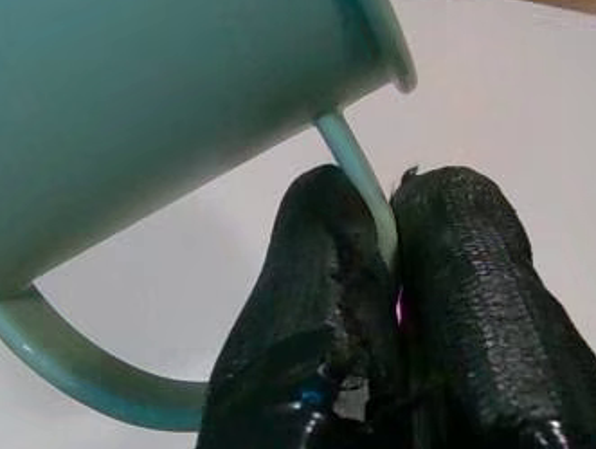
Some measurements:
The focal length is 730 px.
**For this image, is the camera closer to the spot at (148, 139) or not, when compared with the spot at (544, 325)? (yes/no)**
no

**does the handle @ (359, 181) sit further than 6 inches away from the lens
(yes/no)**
no

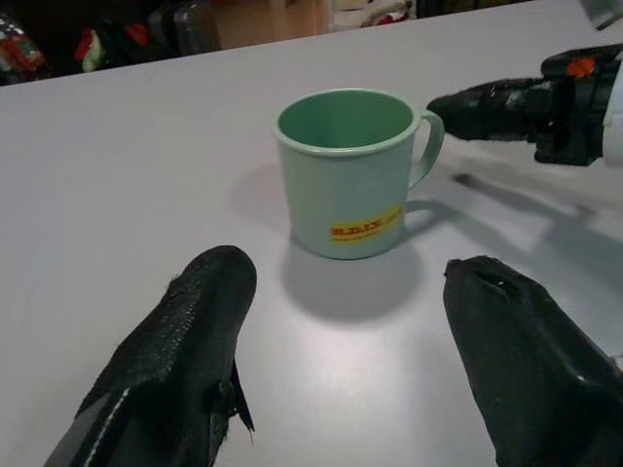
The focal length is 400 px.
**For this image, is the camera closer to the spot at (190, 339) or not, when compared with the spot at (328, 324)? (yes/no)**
yes

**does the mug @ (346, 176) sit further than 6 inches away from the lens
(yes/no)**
yes

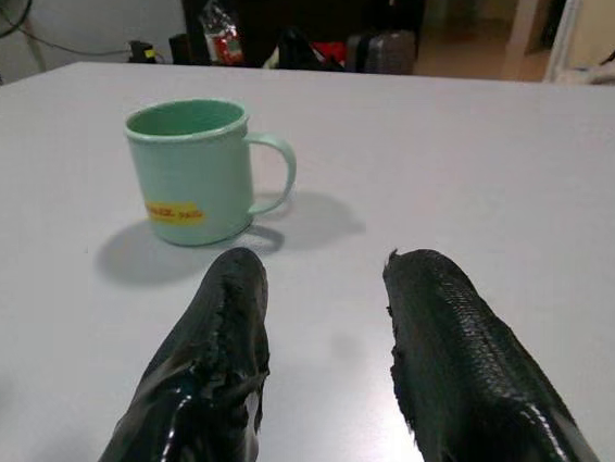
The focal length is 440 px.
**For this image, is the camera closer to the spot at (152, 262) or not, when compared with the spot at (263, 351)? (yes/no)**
no

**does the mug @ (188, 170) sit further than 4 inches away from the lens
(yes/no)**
yes

